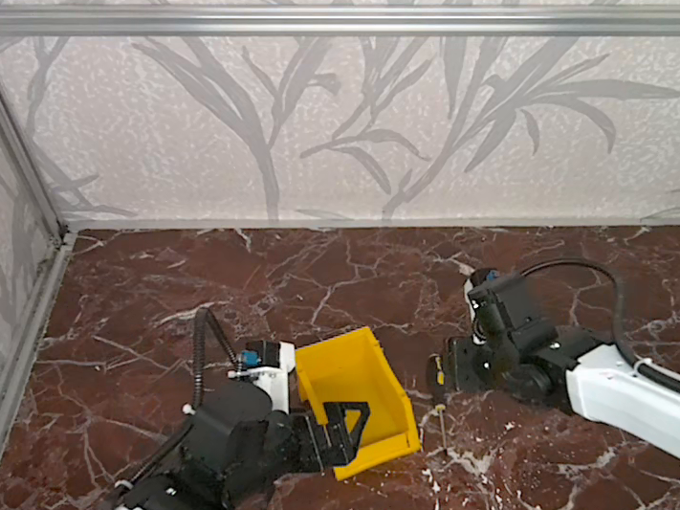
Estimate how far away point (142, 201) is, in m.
1.243
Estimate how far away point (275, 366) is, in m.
0.749
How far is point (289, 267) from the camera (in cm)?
118.4
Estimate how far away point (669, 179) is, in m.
1.216
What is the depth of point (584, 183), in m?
1.225
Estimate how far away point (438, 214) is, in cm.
127.0
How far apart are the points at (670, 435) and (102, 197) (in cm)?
100.7
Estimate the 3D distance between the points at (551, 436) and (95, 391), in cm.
65.7
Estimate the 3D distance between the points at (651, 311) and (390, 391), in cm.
47.4
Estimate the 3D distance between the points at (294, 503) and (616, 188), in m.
0.773
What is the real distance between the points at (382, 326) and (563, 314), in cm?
29.0
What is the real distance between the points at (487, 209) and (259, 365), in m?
0.661
